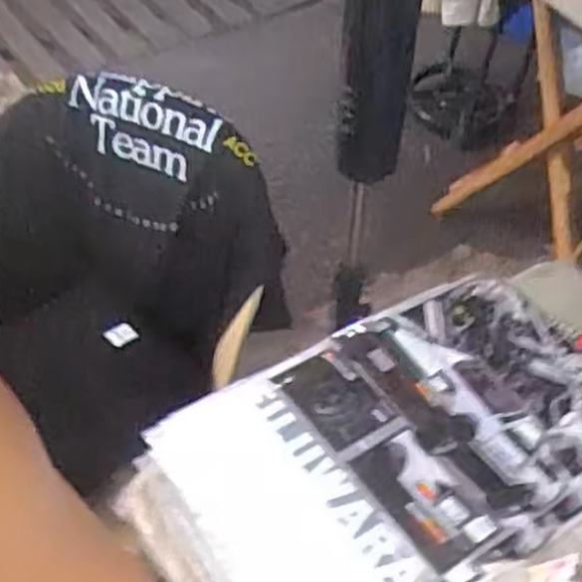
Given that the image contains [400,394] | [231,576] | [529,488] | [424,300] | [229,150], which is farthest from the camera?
[229,150]

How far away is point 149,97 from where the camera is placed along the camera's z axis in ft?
3.470

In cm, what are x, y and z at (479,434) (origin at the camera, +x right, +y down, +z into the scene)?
(19.6, 14.9, 77.7)

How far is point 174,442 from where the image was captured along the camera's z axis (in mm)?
759

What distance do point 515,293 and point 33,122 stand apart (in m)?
0.689

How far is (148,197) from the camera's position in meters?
1.113

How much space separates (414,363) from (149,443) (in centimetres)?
29.3

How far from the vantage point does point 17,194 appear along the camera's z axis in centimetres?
114.0

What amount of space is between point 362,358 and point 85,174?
519 millimetres

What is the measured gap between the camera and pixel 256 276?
107.8cm

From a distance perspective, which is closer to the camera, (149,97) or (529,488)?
(529,488)

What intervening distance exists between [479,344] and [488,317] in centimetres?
4.8

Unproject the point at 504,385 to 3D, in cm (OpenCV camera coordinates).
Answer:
(23.2, 10.2, 81.5)

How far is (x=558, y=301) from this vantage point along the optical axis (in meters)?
0.933

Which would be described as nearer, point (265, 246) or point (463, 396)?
point (463, 396)

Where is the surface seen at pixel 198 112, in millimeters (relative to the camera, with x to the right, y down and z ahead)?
(-115, -222, 1040)

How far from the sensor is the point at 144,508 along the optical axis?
687mm

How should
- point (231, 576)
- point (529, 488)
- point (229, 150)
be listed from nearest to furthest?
point (231, 576)
point (529, 488)
point (229, 150)

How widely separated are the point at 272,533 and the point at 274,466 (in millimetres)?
74

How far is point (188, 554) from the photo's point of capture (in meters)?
0.662

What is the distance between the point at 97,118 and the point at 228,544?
0.646m

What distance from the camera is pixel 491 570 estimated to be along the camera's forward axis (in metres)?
0.668

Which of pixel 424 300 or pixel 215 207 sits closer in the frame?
pixel 424 300
